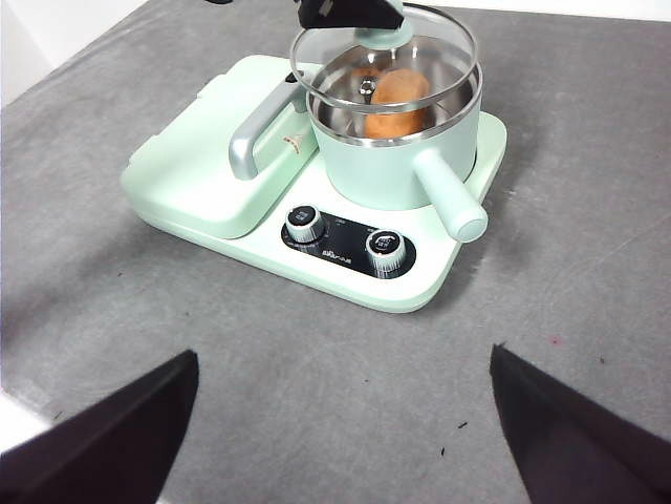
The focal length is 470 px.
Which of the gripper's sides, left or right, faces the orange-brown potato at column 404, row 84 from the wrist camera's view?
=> Right.
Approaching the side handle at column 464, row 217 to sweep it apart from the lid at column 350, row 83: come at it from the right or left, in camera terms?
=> Left.
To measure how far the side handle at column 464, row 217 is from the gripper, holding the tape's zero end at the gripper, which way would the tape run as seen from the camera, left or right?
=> Right.
